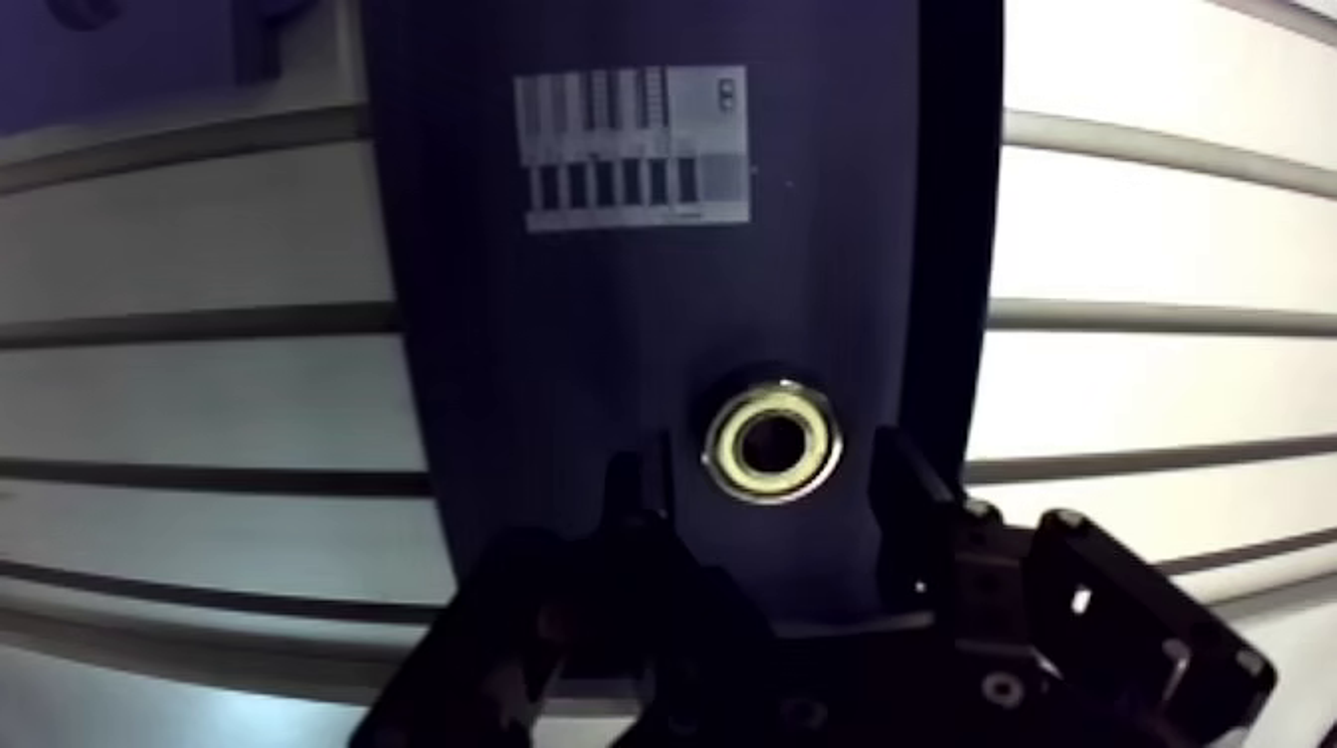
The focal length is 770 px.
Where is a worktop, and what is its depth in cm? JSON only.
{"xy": [197, 239], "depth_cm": 17.4}
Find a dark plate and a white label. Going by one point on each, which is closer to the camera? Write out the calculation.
Dark plate: pixel (540, 359), depth ≈ 18.3 cm
White label: pixel (633, 148), depth ≈ 16.2 cm
Depths: 16.2 < 18.3
Closer to the camera: white label
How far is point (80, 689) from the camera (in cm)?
23.5
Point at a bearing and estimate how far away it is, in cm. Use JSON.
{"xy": [772, 438], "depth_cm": 18.6}
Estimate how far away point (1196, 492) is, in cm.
21.7
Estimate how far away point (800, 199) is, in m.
0.167
